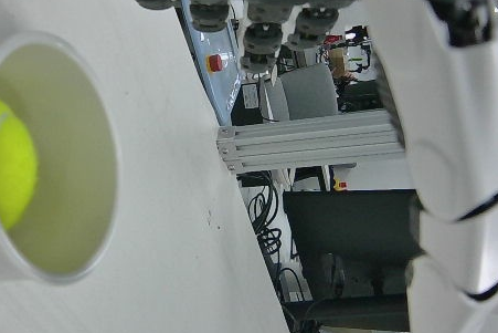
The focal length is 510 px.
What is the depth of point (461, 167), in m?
0.081
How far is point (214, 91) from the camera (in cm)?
82.3
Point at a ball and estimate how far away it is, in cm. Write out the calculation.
Pixel: (8, 162)
Edge pixels: (2, 102), (19, 218)
Span in the image = sqrt((19 - 2)^2 + (218 - 102)^2) = 117 px
Physical span ≈ 5.4 cm
Depth = focal length * physical span / span in the image = 510 * 5.4 / 117 = 23.5 cm
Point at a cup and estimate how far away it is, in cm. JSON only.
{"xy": [72, 181], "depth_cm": 24.6}
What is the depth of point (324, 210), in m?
1.160
